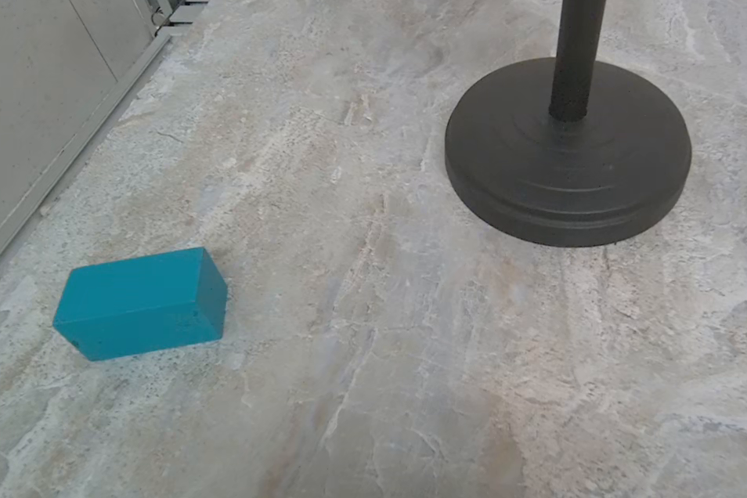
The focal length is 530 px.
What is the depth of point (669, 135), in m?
0.228
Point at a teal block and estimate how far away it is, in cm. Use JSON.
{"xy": [138, 304], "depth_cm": 17.6}
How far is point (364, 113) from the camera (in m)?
0.273
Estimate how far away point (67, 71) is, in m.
0.328
